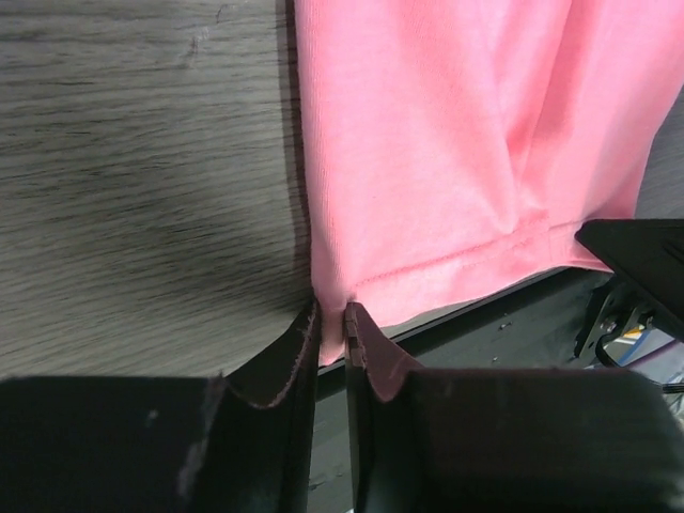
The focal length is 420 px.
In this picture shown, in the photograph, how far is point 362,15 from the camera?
4.15 inches

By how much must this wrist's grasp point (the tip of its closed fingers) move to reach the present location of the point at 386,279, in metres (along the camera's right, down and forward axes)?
(0.019, -0.011, 0.006)

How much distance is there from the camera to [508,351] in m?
0.25

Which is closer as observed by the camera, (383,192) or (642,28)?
(383,192)

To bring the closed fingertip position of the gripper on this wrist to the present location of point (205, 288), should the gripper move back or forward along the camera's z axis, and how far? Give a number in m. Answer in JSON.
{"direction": "back", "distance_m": 0.027}

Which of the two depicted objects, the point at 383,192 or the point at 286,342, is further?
the point at 383,192

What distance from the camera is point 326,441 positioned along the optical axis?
193 millimetres

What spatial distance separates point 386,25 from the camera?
0.11m

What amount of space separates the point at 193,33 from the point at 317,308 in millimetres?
88

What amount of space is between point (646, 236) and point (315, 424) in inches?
6.99

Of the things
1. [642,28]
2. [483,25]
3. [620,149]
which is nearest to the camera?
[483,25]

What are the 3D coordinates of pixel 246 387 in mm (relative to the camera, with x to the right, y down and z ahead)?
(-17, 23, 75)

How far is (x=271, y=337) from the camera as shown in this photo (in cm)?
14.6

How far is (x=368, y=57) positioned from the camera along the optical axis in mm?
112

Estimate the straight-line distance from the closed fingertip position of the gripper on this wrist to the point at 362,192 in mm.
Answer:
44

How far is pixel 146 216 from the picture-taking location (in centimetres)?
10.3

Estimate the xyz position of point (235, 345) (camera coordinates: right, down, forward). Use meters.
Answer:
(-0.036, 0.029, 0.139)

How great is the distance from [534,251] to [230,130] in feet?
0.50

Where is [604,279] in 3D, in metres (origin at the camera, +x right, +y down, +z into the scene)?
(0.173, 0.014, 0.275)

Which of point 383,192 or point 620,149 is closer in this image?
point 383,192

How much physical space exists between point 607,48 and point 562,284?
5.27 inches

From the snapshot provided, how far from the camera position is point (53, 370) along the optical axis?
11.0 cm

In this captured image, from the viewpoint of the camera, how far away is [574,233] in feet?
0.69

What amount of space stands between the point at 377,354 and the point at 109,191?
0.07 metres

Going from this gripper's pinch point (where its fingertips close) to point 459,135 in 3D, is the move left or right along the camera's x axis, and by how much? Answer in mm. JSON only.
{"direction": "right", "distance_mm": 42}

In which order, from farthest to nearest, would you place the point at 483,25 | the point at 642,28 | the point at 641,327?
1. the point at 641,327
2. the point at 642,28
3. the point at 483,25
